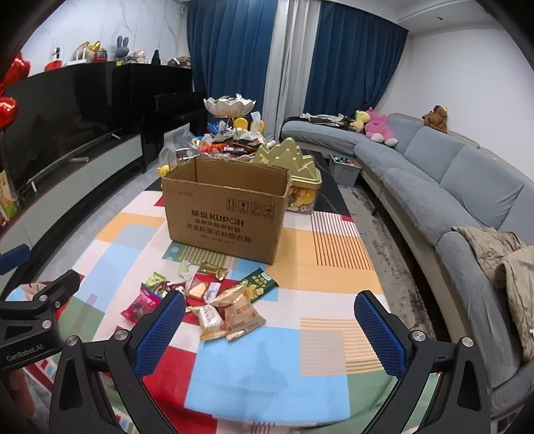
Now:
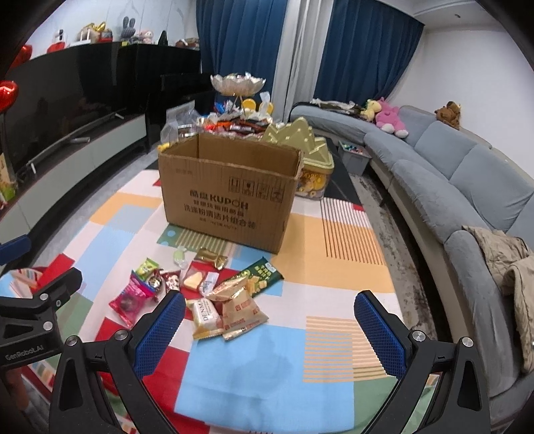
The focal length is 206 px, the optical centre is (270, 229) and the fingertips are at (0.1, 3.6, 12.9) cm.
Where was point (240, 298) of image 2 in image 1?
[240, 302]
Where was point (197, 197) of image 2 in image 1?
[198, 216]
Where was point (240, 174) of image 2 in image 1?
[236, 195]
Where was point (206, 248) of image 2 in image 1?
[207, 262]
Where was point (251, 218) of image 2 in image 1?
[247, 233]
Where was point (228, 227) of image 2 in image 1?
[226, 242]
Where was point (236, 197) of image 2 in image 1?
[233, 216]
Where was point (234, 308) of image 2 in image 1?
[235, 311]
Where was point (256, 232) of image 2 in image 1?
[252, 246]
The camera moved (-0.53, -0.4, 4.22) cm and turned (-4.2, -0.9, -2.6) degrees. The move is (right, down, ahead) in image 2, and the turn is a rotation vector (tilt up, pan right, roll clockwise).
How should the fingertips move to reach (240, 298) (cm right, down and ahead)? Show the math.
Match in image 1: (240, 302)
Lens distortion: too large to triangulate
Estimated depth ~ 25.0 cm
Right of the camera ~ -3.8 cm
Down from the camera ~ 8.7 cm
Offset = (right, down, depth) - fingertips = (-3.8, 8.7, 25.0) - (0.1, 3.6, 12.9) = (-3.9, 5.1, 12.1) cm
Between the fingers? no
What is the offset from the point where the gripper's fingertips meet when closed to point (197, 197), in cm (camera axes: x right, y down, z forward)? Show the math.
Match in image 1: (198, 216)
Lens distortion: small
Without the rotation = (198, 216) rotated by (4.2, 0.9, 2.6) degrees = (202, 198)
Parallax in x = 202 - 197 = 5 px, too small to triangulate
Estimated depth ~ 32.3 cm
Right of the camera ~ -12.0 cm
Down from the camera ~ -5.3 cm
Offset = (right, down, depth) - fingertips = (-12.0, -5.3, 32.3) - (0.1, 3.6, 12.9) = (-12.1, -8.9, 19.4) cm
Between the fingers? no
